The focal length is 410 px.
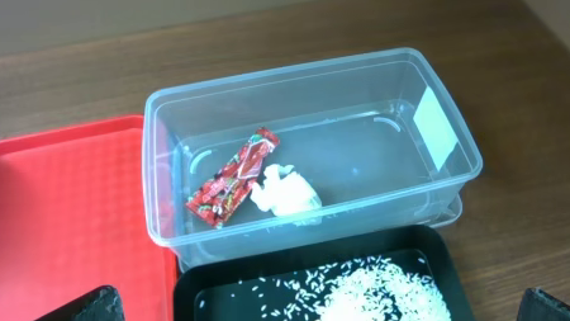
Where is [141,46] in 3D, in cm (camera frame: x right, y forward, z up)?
(-22.0, 65.2, 17.6)

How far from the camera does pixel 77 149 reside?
54.1 cm

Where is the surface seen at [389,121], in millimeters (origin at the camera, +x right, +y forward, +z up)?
(137, 528, 51)

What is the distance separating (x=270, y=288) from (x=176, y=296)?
9.1cm

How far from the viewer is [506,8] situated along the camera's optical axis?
2.162ft

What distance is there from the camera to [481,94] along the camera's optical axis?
1.828ft

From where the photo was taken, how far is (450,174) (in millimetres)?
428

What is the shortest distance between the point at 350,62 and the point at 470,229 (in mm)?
232

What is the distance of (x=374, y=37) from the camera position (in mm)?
633

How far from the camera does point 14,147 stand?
0.543 meters

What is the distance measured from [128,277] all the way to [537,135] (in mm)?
524

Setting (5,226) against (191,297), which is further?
(5,226)

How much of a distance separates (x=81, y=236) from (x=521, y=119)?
563mm

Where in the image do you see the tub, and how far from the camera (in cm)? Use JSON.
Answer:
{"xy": [450, 132], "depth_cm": 41.9}

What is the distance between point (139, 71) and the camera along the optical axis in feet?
2.035

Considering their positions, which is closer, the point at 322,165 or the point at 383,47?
the point at 322,165

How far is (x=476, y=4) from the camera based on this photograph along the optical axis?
0.669m

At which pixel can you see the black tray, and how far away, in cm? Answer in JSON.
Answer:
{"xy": [222, 310], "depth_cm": 41.6}

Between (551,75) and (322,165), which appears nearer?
(322,165)
